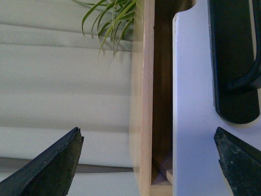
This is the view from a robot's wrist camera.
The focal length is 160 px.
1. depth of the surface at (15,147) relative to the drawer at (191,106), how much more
30.6 cm
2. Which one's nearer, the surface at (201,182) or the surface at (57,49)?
the surface at (201,182)
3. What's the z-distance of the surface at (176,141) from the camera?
10.0 cm
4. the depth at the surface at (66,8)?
46.6 cm
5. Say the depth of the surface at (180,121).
10.1 cm
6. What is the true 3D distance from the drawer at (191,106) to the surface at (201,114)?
0.8 cm
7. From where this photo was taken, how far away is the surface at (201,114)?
10.2 cm
